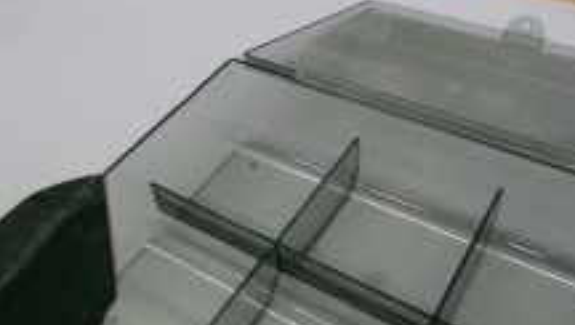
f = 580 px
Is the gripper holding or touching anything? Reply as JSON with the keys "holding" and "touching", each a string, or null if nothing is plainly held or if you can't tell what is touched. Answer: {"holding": null, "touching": null}
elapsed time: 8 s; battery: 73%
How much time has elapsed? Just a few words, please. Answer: 8 s
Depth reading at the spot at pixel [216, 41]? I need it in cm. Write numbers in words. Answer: Thirty-four centimetres.
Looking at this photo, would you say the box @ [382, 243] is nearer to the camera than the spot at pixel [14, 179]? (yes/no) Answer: Yes.
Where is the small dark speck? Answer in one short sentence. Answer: The small dark speck is inside one of the compartments of the clear plastic box.
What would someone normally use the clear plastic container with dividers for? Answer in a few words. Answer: Sorting and storing small items
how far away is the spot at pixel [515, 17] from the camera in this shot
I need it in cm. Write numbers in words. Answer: Thirty-two centimetres.
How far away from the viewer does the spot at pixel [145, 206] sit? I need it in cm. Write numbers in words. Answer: Twenty-three centimetres.
